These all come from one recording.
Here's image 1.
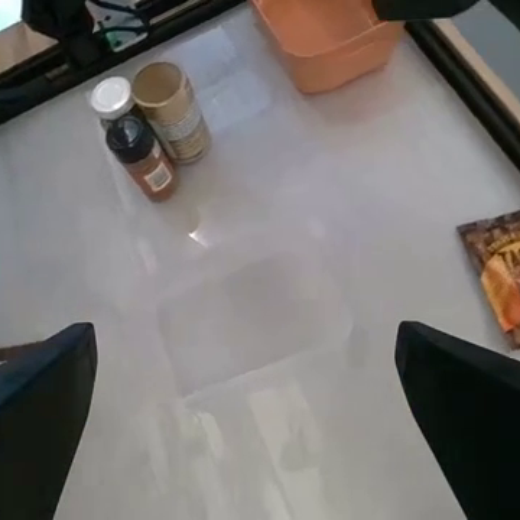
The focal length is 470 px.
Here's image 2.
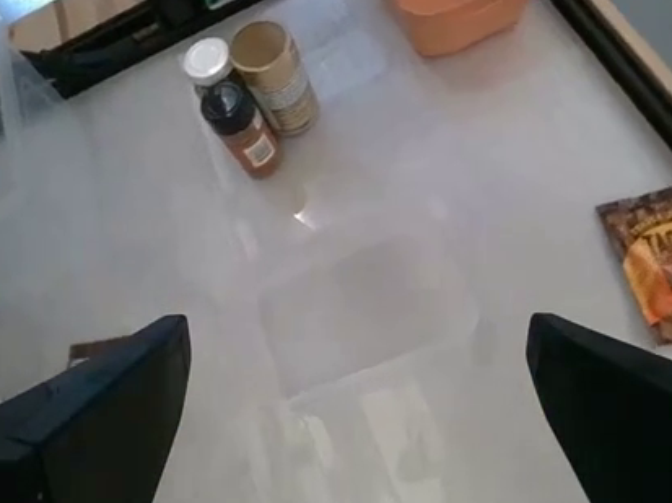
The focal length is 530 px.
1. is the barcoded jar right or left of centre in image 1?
Left.
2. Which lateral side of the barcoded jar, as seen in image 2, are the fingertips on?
Right.
